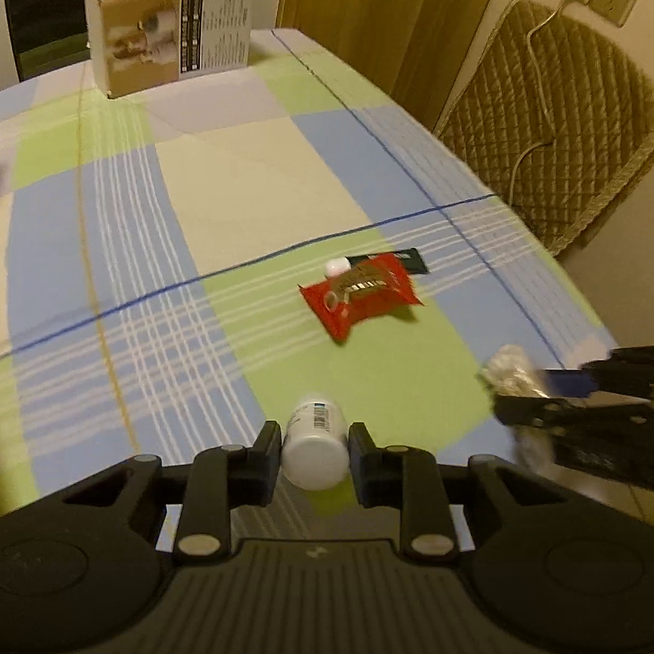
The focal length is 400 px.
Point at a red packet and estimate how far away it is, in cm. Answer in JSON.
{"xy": [377, 283], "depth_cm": 24.2}
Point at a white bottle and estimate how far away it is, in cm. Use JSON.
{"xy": [314, 457], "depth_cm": 12.4}
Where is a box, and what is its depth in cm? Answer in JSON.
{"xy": [145, 40], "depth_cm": 30.9}
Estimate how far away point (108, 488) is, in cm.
7.6
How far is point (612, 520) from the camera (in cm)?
5.5
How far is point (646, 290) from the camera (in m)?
0.598
